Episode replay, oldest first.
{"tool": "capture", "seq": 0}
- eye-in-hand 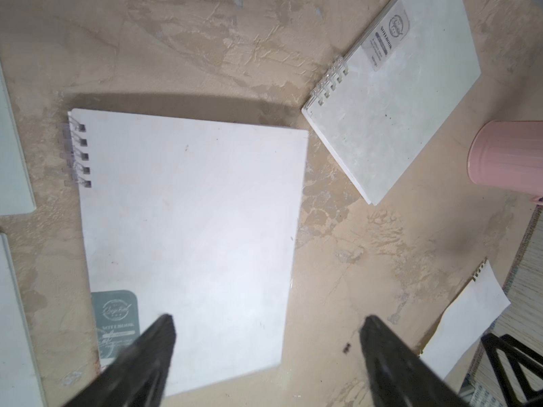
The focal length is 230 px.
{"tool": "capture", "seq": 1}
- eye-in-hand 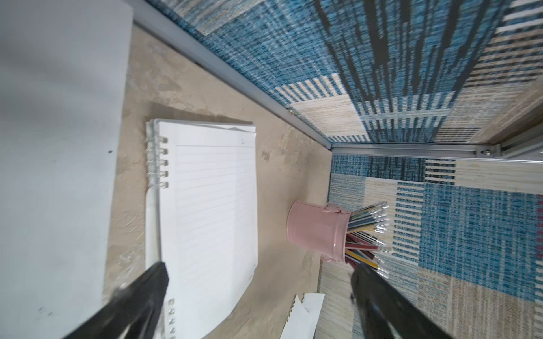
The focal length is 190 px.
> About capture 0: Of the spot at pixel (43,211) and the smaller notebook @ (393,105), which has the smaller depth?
the spot at pixel (43,211)
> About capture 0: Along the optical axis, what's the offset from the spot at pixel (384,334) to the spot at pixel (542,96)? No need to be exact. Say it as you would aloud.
two hundred eighty-one millimetres
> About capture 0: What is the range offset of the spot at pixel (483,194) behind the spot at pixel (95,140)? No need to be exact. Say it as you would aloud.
two hundred seven millimetres
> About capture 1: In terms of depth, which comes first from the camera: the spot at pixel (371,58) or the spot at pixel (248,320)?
the spot at pixel (371,58)
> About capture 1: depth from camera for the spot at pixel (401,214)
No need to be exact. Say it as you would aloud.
five hundred fifty-eight millimetres
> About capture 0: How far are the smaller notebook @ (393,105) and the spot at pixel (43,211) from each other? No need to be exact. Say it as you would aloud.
three hundred thirty-eight millimetres
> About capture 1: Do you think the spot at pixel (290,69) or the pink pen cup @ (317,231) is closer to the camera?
the spot at pixel (290,69)
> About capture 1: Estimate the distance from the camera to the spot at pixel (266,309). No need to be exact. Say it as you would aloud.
three hundred fifty-one millimetres
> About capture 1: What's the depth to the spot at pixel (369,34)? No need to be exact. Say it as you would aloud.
one hundred ninety-two millimetres
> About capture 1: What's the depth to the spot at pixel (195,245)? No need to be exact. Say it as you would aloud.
two hundred two millimetres
